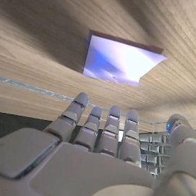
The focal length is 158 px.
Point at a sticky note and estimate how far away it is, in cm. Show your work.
Pixel: (119, 59)
Opposite edges: (87, 52), (150, 69)
Apparent span = √((150 - 87)² + (69 - 52)²) = 65 px
Real span ≈ 7.5 cm
Depth = focal length · real span / apparent span = 158 · 7.5 / 65 = 18.2 cm
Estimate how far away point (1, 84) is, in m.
0.25
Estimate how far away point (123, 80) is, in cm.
21.9
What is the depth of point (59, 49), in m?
0.16
